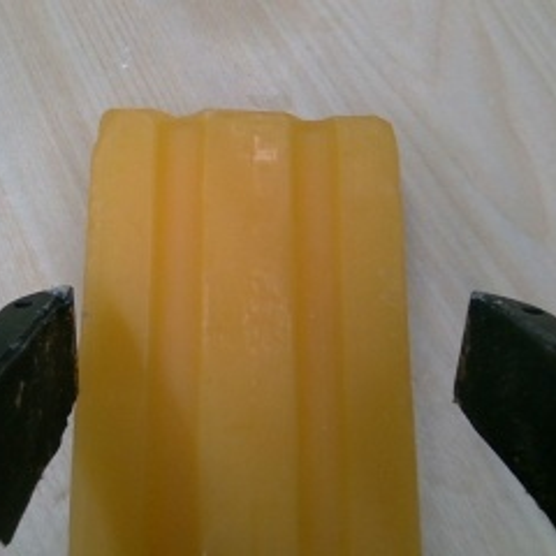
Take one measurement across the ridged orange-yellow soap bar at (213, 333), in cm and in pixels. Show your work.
Physical size ≈ 7.1 cm
Edges: (82, 333), (406, 333)
Apparent size = 406 - 82 = 324 px
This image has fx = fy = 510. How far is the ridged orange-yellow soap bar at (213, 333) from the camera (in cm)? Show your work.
Distance = focal length * physical size / apparent size = 510 * 7.1 / 324 = 11.2 cm
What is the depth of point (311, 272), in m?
0.112
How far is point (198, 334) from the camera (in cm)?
11.0
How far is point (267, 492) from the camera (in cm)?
10.4
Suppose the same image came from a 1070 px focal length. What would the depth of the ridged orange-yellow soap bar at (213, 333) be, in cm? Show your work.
Distance = focal length * physical size / apparent size = 1070 * 7.1 / 324 = 23.4 cm
